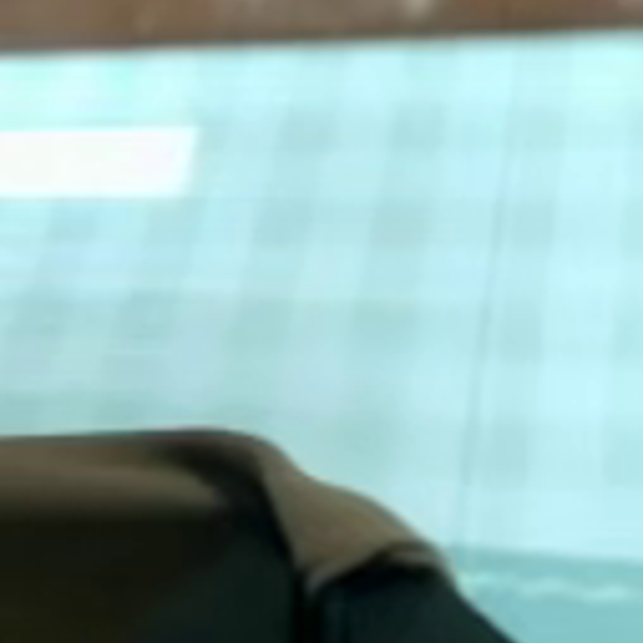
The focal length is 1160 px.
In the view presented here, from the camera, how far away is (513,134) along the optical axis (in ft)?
2.533

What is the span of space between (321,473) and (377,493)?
0.037 m

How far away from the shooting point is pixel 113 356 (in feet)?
2.494

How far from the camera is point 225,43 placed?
34.23 inches

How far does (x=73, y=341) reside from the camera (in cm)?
77.4

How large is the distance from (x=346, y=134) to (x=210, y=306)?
0.156 m

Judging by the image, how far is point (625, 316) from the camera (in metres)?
0.691

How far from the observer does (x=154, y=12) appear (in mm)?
898

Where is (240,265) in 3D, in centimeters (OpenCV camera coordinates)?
(-5.4, -3.7, 77.2)

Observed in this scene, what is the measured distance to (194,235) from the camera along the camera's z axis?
2.601ft

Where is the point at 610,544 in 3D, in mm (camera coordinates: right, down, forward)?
(155, 120, 628)

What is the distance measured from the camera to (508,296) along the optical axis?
2.347ft

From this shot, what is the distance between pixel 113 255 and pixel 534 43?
32.6 cm

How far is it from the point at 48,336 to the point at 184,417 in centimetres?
12.3

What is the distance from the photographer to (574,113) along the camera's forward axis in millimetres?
769

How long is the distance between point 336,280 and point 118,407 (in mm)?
162

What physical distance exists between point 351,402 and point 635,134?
0.255 m

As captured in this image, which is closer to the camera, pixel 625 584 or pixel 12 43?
pixel 625 584

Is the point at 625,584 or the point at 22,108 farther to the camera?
the point at 22,108

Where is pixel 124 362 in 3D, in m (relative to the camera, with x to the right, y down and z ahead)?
(-0.129, 0.027, 0.757)
